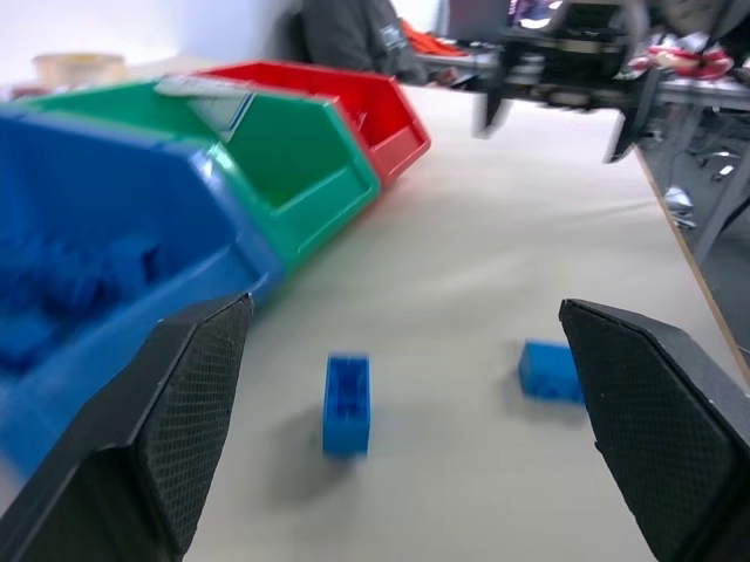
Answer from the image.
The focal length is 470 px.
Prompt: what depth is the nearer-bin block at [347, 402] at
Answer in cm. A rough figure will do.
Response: Somewhere near 16 cm.

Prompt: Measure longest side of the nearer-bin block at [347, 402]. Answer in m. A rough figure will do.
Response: Roughly 0.04 m.

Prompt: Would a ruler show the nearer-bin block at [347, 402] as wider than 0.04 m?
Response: no

